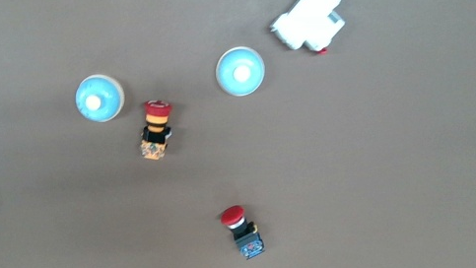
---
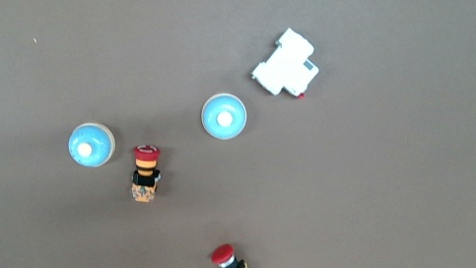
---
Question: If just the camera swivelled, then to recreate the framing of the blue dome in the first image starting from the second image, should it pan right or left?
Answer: left

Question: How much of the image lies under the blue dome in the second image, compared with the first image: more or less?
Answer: less

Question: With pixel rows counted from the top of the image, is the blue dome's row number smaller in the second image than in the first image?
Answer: no

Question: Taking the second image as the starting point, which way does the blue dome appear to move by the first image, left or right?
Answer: right

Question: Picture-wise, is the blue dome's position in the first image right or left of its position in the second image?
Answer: right

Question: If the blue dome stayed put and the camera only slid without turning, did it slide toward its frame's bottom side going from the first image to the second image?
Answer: no

